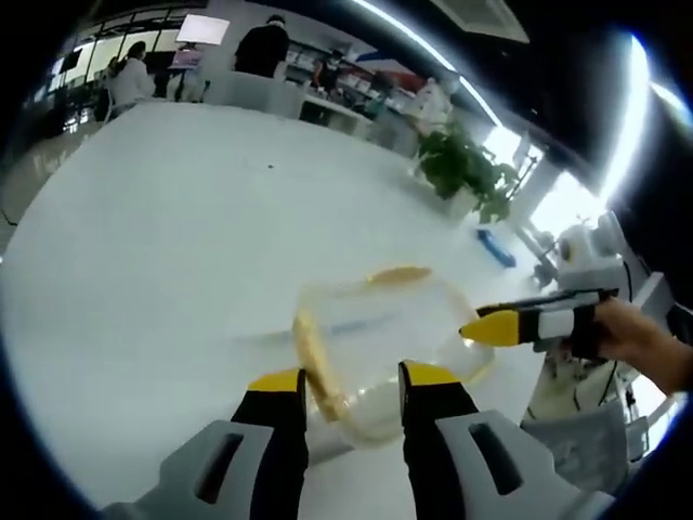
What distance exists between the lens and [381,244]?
0.370 metres

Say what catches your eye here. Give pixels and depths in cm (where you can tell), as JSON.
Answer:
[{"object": "clear plastic food container", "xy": [379, 352]}, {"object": "broad white table", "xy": [185, 249], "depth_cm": 19.3}, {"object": "yellow latch", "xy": [314, 363]}, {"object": "green potted plant", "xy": [466, 168], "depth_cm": 57.9}]

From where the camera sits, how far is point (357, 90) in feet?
11.417

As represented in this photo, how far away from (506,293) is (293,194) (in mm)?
545

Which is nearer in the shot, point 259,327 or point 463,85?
point 259,327

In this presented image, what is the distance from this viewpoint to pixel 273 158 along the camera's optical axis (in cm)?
43.8

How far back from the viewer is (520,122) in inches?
125.22

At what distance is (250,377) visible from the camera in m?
0.145

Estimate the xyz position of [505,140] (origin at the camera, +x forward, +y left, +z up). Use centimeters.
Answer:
(371.1, -335.1, 265.9)

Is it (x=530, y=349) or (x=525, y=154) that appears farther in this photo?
(x=525, y=154)

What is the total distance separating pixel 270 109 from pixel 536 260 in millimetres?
1826

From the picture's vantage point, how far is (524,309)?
0.147 metres

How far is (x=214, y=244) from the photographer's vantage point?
217 millimetres

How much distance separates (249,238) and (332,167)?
37.1cm

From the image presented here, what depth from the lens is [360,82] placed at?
11.119 feet

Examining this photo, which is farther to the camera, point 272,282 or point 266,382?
point 272,282

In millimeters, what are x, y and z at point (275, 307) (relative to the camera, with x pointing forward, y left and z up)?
(202, 72, -43)

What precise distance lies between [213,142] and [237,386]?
493mm
